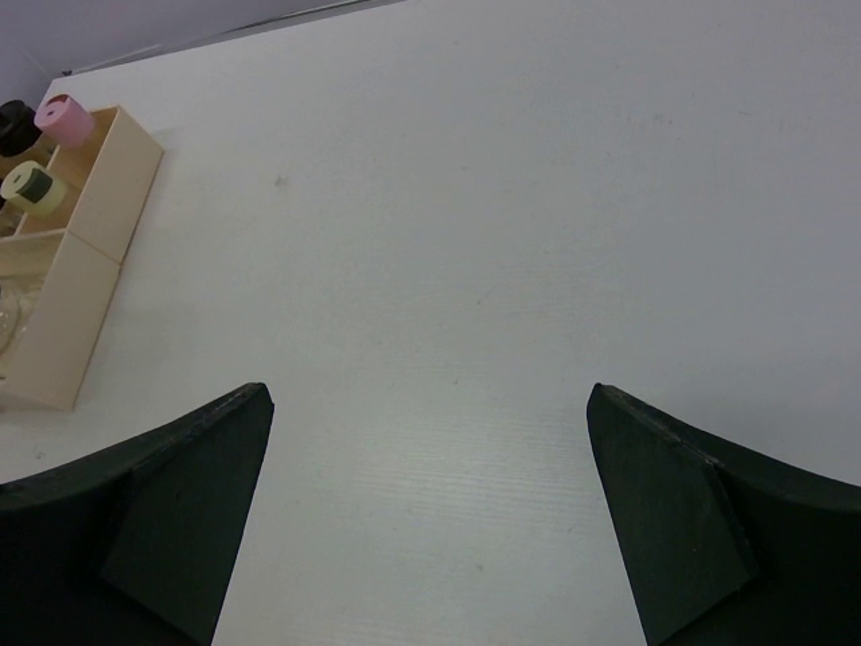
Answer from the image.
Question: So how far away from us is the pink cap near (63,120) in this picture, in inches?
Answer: 21.3

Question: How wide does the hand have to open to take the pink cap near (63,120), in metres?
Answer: 0.053

